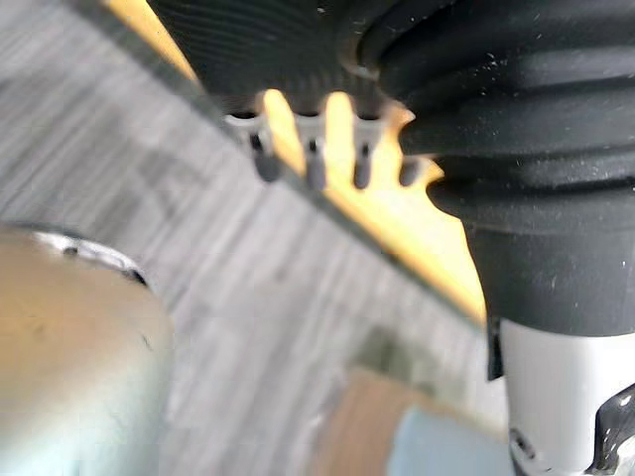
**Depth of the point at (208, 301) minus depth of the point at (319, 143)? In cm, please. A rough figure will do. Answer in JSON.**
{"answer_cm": 43}

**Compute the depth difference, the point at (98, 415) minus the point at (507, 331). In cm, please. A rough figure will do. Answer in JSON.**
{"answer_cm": 4}

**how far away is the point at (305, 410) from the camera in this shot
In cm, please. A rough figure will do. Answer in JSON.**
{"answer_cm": 68}

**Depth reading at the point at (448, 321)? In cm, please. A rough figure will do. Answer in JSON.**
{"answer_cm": 100}

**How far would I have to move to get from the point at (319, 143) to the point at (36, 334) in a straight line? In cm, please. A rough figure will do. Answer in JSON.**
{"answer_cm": 14}

